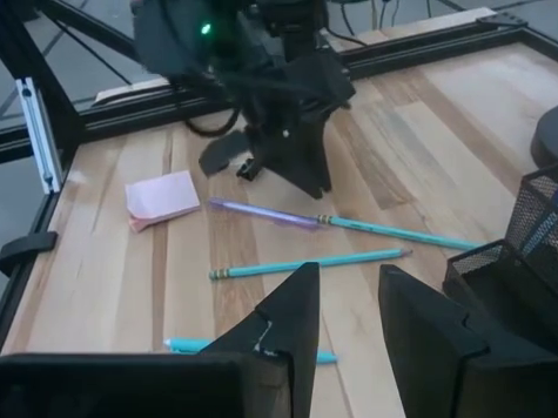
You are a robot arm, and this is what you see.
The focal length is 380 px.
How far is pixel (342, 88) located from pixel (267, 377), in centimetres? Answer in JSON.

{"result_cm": 37.0}

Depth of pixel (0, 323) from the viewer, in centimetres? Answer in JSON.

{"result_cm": 36.7}

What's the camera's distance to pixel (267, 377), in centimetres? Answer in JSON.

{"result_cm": 4.3}

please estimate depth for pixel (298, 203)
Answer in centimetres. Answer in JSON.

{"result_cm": 41.0}

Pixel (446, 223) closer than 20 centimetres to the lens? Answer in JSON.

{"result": false}

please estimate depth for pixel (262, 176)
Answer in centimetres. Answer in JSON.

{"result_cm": 45.6}

